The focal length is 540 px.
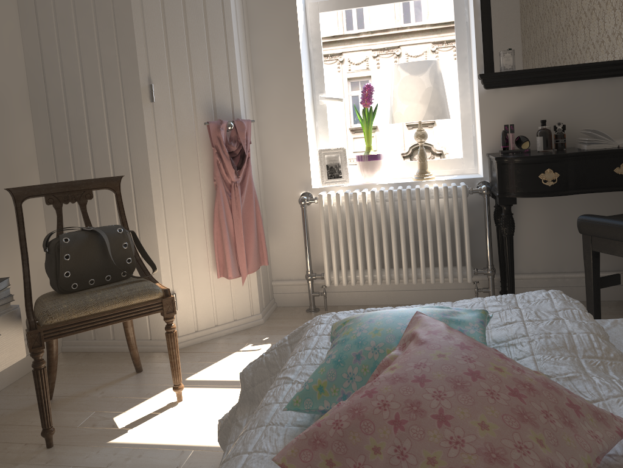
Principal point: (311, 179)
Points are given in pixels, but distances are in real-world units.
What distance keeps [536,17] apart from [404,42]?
0.73 metres

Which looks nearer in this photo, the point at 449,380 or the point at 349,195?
the point at 449,380

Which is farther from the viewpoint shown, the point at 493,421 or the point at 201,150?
the point at 201,150

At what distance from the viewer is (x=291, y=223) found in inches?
124

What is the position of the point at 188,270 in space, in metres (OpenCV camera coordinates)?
(-0.62, 0.46, 2.71)

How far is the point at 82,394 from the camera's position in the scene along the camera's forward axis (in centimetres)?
226

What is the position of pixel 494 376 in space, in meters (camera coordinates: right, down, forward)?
(0.25, 0.27, 0.73)

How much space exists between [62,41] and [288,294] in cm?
182

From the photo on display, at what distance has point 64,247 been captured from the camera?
2.01 m

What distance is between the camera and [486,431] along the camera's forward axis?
25.7 inches

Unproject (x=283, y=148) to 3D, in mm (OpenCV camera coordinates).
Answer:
(-161, -182, 3116)

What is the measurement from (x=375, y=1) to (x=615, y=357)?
256 centimetres

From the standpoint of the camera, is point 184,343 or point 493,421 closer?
point 493,421

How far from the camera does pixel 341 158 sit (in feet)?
10.3

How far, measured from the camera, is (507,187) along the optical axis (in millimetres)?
2550

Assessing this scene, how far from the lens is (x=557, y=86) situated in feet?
9.16

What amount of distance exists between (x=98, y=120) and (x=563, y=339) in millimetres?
2258

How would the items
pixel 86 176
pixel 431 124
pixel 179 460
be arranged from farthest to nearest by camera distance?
pixel 431 124
pixel 86 176
pixel 179 460

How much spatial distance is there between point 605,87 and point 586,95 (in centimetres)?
10

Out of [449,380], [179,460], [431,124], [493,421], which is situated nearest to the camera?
[493,421]

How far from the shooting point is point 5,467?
1.77 m

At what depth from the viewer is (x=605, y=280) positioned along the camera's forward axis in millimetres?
2199

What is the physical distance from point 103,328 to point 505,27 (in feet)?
8.49
